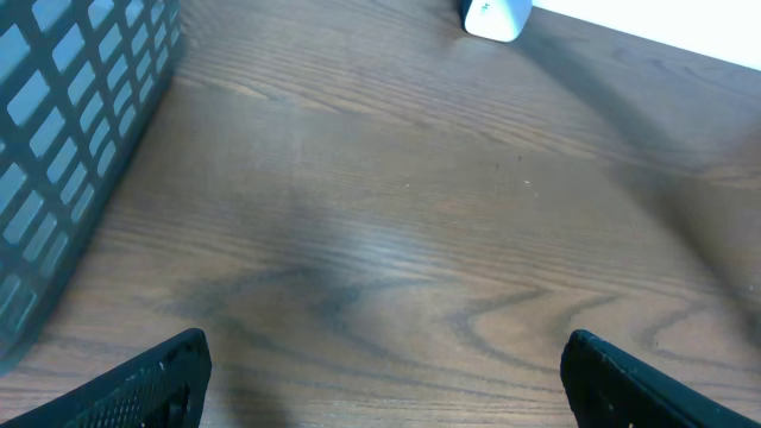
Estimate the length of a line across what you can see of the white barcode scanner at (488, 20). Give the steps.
Actual span ≈ 8.8 cm
Opposite edges: (463, 20), (526, 20)
Span in the image = 526 - 463 = 63 px
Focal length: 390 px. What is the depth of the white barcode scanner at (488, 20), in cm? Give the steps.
Distance = focal length * actual span / span in the image = 390 * 8.8 / 63 = 54.5 cm
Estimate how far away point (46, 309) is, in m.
0.242
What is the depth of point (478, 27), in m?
0.544
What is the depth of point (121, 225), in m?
0.290
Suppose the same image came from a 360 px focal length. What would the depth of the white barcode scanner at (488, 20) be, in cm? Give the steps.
Distance = focal length * actual span / span in the image = 360 * 8.8 / 63 = 50.3 cm
